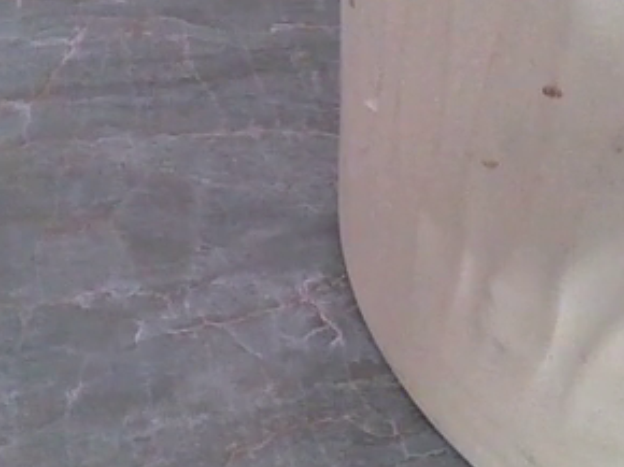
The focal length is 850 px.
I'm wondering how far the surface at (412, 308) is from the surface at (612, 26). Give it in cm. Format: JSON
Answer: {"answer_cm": 8.9}
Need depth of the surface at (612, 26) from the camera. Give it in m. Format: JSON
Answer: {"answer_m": 0.095}
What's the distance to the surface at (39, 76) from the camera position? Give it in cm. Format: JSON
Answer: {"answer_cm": 27.0}
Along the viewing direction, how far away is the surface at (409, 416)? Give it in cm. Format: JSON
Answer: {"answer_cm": 19.1}
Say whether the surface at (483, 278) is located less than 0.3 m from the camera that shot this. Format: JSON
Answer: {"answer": true}
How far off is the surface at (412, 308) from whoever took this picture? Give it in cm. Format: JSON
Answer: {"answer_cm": 17.4}
